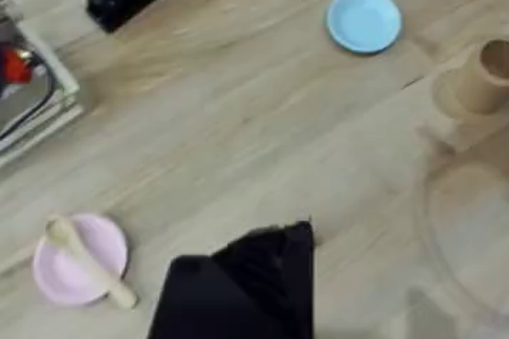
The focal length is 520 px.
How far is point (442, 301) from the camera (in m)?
0.473
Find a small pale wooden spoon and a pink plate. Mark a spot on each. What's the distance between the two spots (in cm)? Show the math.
Small pale wooden spoon: pixel (64, 235), depth ≈ 45.8 cm
Pink plate: pixel (67, 285), depth ≈ 45.1 cm
Difference across the image ≈ 4.3 cm
Depth difference = 45.8 - 45.1 = 0.7 cm
Straight-line distance = √(difference across the image² + depth difference²) = √(4.3² + 0.7²) = 4.4 cm
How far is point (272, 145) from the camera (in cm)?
51.1
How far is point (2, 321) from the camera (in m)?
0.443
